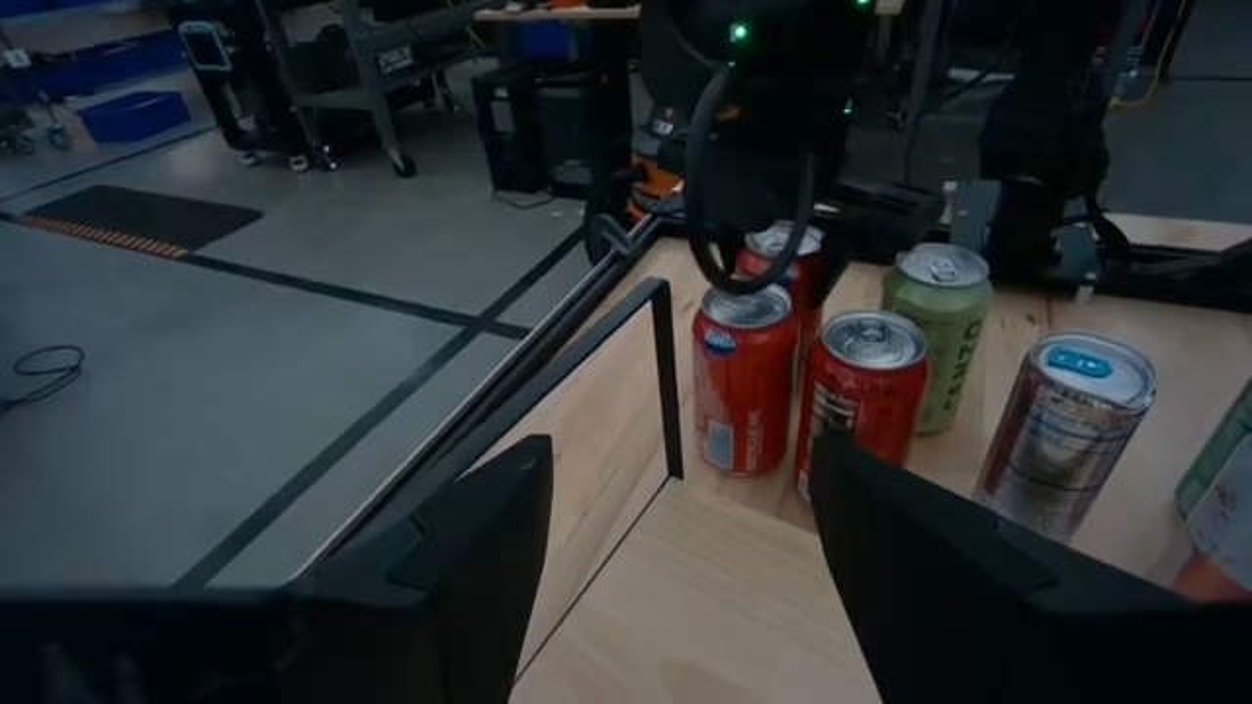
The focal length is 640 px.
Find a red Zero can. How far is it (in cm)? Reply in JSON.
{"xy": [746, 323], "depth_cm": 36.9}
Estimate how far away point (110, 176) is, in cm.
368.7
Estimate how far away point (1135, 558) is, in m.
0.359
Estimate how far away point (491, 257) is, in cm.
253.8
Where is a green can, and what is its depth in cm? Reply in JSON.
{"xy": [936, 284], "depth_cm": 38.3}
